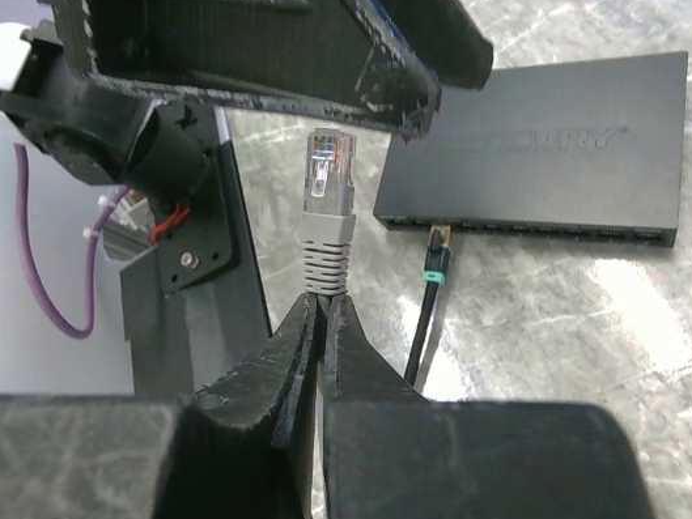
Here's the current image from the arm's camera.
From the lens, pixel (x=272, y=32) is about 4 inches away.
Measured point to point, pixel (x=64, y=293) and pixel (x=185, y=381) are 7 inches apart.
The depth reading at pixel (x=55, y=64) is 12 inches.
